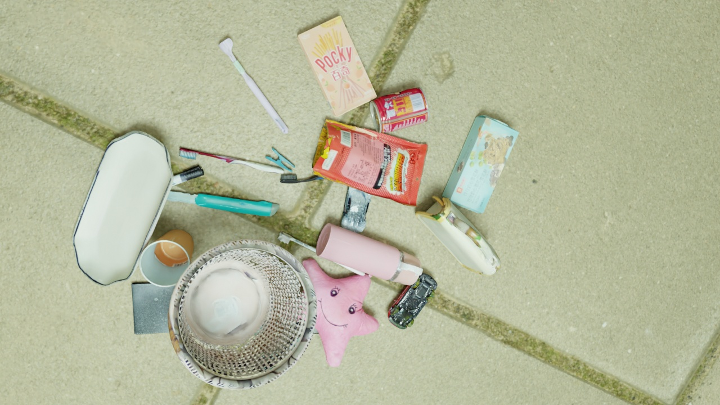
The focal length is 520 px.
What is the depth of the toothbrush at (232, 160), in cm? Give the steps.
Opposite edges: (179, 152), (285, 171)
Actual span across the view ≈ 19.3 cm
Apparent span = √((285 − 179)² + (171 − 152)²) = 108 px
Distance = focal length × actual span ÷ apparent span = 520 × 19.3 ÷ 108 = 92.9 cm
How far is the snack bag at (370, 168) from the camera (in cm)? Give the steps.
Opposite edges: (316, 148), (422, 175)
Actual span across the view ≈ 20.0 cm
Apparent span = √((422 − 316)² + (175 − 148)²) = 109 px
Distance = focal length × actual span ÷ apparent span = 520 × 20.0 ÷ 109 = 95.4 cm
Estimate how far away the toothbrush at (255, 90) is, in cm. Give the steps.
Opposite edges: (223, 39), (284, 133)
Actual span across the view ≈ 19.7 cm
Apparent span = √((284 − 223)² + (133 − 39)²) = 112 px
Distance = focal length × actual span ÷ apparent span = 520 × 19.7 ÷ 112 = 91.5 cm
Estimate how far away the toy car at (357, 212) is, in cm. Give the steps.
Opposite edges: (359, 190), (351, 230)
Actual span across the view ≈ 7.8 cm
Apparent span = √((359 − 351)² + (230 − 190)²) = 41 px
Distance = focal length × actual span ÷ apparent span = 520 × 7.8 ÷ 41 = 98.9 cm
